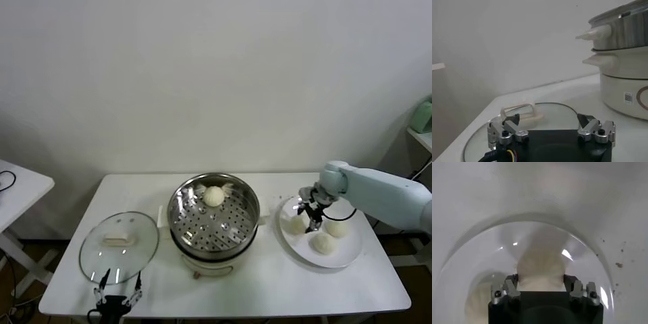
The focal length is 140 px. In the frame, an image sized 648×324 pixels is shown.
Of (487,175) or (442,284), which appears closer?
(442,284)

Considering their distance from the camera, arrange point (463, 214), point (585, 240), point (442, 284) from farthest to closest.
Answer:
point (585, 240) > point (463, 214) > point (442, 284)

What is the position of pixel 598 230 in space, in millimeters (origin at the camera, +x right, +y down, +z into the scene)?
(115, -26, 288)

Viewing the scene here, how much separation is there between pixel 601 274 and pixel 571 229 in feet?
0.33

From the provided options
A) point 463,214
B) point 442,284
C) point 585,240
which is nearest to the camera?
point 442,284

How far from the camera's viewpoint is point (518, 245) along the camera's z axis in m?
0.25

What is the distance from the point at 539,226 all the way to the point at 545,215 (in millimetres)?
38

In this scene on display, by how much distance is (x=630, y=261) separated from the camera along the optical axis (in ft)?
0.98

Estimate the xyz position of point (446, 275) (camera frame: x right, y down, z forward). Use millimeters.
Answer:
(-153, 53, 227)

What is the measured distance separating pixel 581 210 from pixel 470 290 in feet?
0.83

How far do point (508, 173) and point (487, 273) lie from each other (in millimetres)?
185

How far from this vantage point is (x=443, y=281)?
0.23 meters

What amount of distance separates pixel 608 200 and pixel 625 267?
141 millimetres

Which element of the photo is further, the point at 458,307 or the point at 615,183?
the point at 615,183

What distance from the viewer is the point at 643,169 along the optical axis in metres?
0.30

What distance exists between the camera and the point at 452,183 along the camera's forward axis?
0.817 feet

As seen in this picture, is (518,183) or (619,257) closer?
(518,183)

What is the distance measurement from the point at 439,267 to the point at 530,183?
0.736 feet

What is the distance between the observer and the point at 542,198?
272 mm

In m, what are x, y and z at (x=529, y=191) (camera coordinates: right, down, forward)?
(-0.020, -0.096, 0.268)

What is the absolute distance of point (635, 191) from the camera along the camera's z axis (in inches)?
11.72

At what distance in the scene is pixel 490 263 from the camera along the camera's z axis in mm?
248

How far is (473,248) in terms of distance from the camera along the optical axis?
23.2cm
